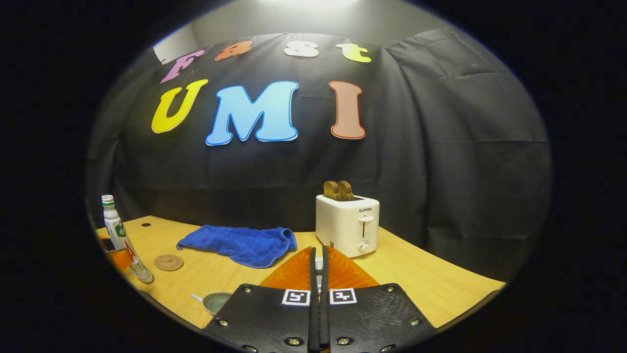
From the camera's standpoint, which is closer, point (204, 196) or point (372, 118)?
point (204, 196)

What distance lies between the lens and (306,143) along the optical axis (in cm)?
58.1

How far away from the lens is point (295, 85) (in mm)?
557

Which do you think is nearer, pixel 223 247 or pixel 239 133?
pixel 223 247

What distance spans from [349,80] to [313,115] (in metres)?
0.319

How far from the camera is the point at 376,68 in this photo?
0.627 metres

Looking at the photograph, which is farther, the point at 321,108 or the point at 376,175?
the point at 376,175

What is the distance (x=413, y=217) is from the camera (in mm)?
522

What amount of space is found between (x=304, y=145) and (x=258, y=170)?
0.659ft

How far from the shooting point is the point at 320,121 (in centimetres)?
58.9

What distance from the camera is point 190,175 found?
48.4 cm

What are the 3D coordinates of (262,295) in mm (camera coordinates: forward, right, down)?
(58, -27, 69)

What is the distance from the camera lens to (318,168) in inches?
23.54

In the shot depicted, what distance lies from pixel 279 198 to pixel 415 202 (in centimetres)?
53.4

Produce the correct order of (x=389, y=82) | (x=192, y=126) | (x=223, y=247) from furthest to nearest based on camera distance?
(x=389, y=82) > (x=192, y=126) > (x=223, y=247)

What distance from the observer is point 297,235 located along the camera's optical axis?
1.826 feet

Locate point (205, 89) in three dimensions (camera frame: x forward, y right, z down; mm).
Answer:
(462, -493, -466)

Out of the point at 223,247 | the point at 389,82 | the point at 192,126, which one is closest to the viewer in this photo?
the point at 223,247

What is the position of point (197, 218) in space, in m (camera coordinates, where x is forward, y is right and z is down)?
(0.505, -0.492, 0.181)

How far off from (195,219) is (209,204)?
124 mm

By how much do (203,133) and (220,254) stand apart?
1.655 feet

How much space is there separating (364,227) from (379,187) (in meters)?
0.368

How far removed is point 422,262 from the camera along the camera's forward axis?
0.860ft
